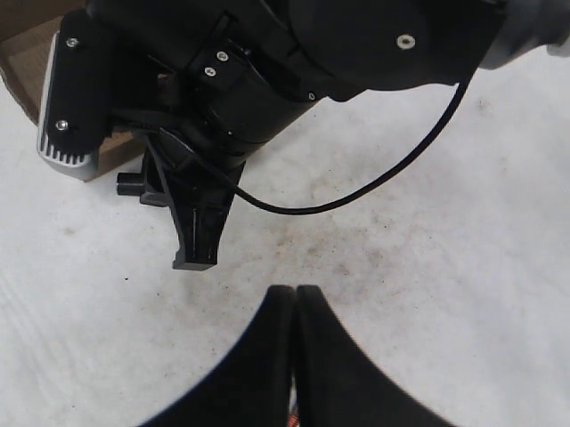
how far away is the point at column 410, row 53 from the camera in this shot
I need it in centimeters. About 15.5 centimeters.
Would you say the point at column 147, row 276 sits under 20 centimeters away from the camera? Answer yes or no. No.
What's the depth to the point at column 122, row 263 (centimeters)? About 32.6 centimeters.
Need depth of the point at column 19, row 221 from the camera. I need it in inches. About 12.6 inches.
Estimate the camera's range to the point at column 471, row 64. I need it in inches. About 6.2 inches.
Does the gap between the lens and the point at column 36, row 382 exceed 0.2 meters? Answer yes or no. Yes.
